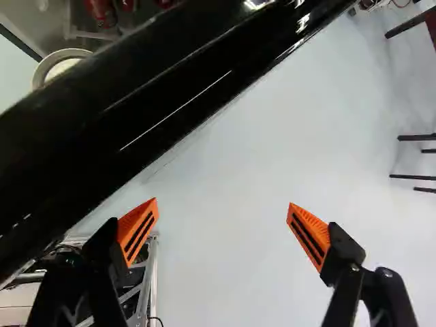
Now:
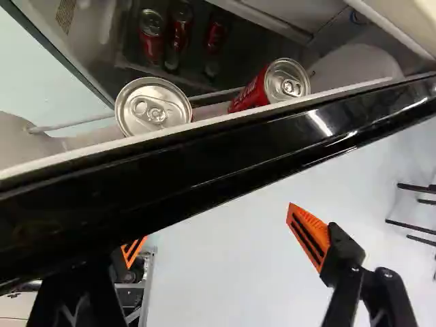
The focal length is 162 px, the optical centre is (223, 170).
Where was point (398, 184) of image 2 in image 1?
[399, 137]
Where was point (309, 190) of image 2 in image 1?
[306, 154]
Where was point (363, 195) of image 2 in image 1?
[363, 152]
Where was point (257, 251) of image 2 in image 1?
[261, 223]
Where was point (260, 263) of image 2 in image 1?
[266, 233]
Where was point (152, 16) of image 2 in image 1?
out of view
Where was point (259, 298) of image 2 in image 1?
[270, 267]
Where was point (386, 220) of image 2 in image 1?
[390, 175]
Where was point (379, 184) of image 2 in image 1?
[379, 139]
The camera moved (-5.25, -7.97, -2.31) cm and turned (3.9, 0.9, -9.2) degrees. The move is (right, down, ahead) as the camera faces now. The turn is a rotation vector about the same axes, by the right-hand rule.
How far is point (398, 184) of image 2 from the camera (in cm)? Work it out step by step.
Same point in image 1: (399, 137)
Lens distortion: too large to triangulate
Estimated depth ≈ 141.6 cm
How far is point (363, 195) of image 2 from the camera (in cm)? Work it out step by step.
Same point in image 1: (363, 152)
Lens distortion: small
Corrected for the turn = (363, 152) rotated by (-3.9, -0.9, 9.2) degrees = (359, 185)
Parallax in y = 185 − 195 = -10 px
Pixels from centre = 185 − 170 = 15 px
Depth = (focal length × move down − pixels from centre × move ahead) ÷ parallax = (162 × (-7.97) − 15 × (-2.31)) ÷ (-10) = (-1291.14 − (-34.65)) ÷ (-10) = -1256.49 ÷ (-10) = 125.6 cm
